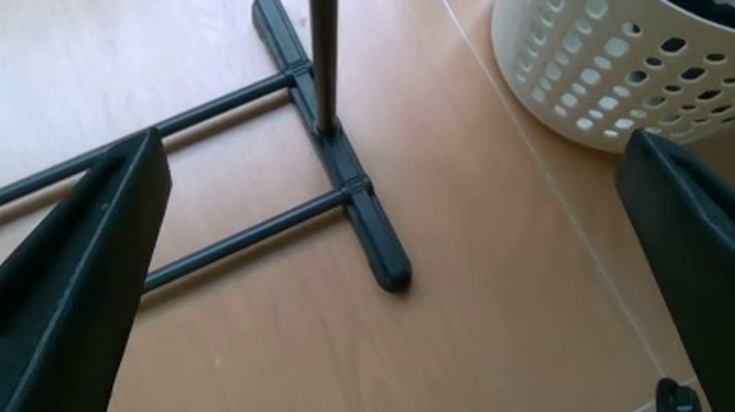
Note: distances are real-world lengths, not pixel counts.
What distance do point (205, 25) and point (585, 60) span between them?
1.642 ft

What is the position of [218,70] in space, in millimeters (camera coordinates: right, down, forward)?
(-200, -182, 808)

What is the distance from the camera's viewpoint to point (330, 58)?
1.932 feet

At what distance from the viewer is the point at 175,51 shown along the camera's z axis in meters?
0.81

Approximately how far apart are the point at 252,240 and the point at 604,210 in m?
0.45

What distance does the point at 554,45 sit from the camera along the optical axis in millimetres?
639

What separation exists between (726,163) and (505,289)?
348mm

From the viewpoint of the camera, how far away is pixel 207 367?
0.71 metres

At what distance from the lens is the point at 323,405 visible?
0.70 metres

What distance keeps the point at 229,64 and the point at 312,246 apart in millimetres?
272

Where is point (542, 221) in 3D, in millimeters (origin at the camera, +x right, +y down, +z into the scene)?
(220, 19, 781)

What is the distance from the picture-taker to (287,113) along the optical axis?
0.80 metres

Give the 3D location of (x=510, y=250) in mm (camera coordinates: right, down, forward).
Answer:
(177, 54, 767)

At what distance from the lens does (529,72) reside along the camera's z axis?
717 millimetres

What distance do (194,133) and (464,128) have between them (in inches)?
13.90

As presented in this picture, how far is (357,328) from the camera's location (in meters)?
0.73

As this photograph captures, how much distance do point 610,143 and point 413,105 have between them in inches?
9.89

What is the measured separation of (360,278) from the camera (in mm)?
748
